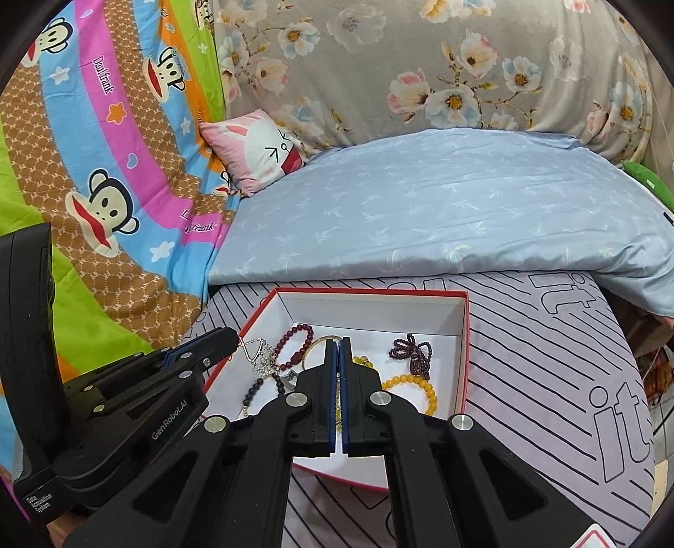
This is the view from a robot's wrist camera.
What is the depth value of the spot at (282, 187)? A rough figure will do. Answer: 81 cm
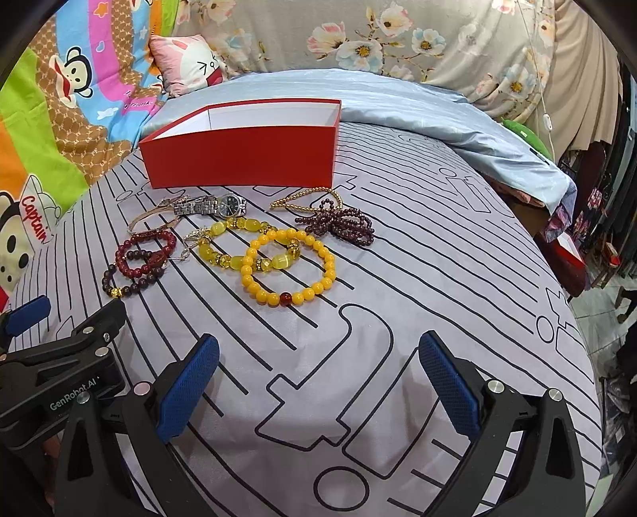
What is the depth value of the spot at (239, 280)? A rough figure will do. Answer: 16 cm
